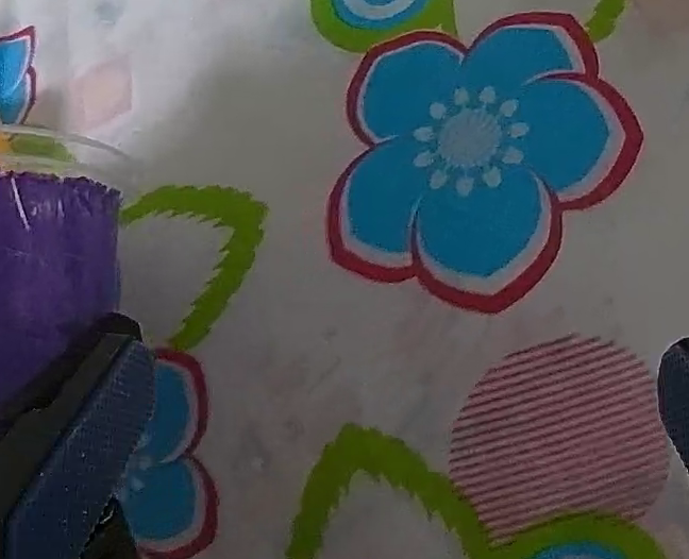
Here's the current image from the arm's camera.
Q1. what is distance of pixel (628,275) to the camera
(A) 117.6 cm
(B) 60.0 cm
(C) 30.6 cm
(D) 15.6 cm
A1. D

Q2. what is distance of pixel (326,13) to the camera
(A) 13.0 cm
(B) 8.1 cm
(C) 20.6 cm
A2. C

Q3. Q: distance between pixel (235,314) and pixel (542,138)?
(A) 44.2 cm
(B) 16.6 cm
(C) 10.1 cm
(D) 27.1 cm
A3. C

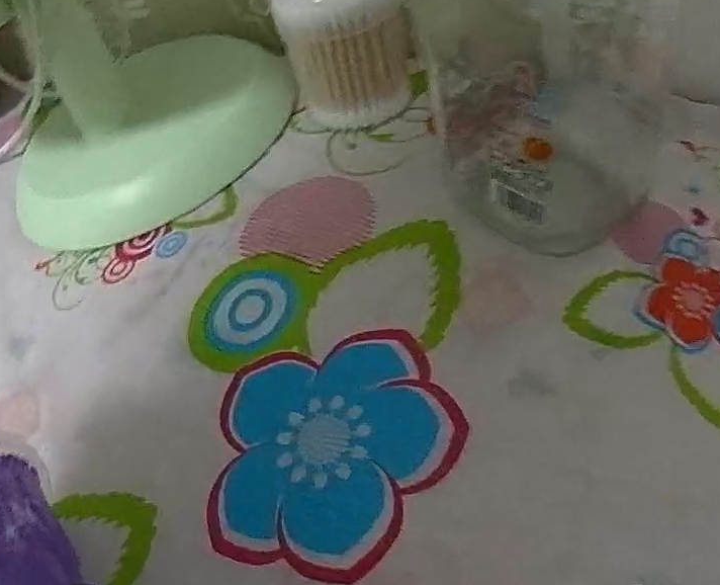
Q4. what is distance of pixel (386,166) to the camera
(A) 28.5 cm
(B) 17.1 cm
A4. A

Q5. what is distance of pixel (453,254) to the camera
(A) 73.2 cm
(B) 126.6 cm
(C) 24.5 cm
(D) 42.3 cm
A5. C

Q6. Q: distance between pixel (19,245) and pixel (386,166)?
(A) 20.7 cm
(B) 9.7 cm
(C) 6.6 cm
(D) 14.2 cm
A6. A

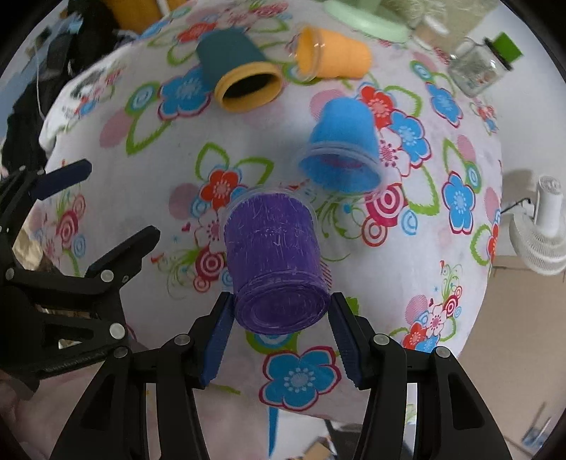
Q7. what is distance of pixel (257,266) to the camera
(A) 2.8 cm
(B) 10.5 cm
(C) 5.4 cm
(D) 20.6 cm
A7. B

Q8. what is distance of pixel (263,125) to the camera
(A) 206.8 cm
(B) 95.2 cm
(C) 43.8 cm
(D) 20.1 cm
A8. D

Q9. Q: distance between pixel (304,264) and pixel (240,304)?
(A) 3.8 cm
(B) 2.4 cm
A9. A

